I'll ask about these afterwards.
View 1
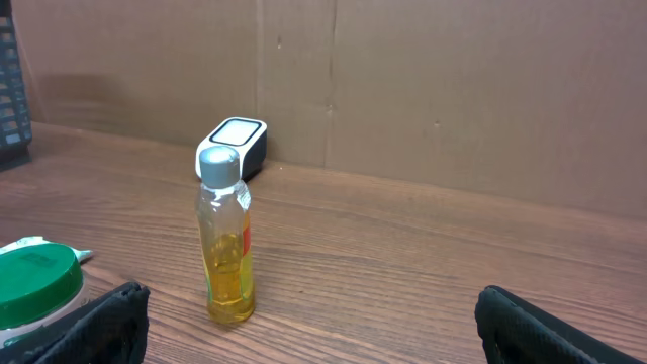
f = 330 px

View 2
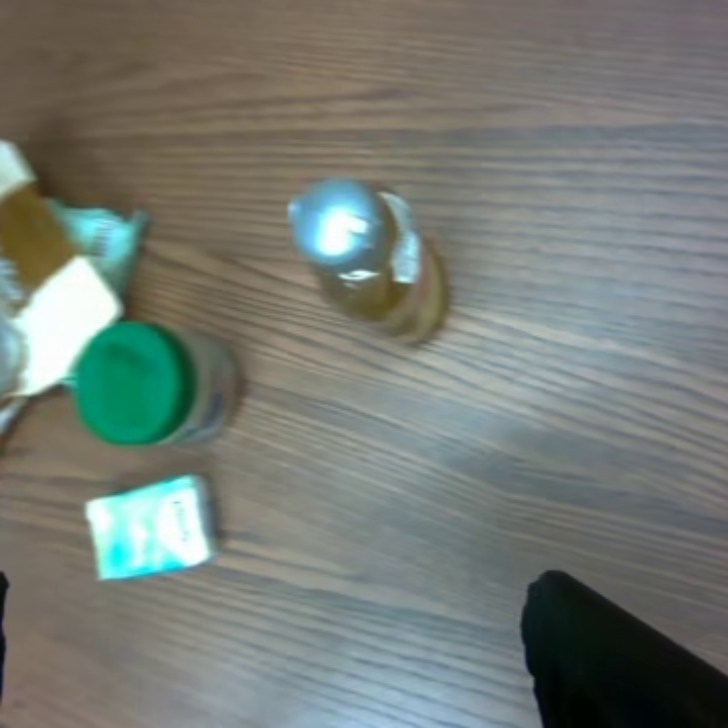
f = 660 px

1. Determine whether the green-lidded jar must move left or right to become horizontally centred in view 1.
Right.
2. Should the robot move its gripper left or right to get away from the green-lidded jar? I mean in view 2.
Right.
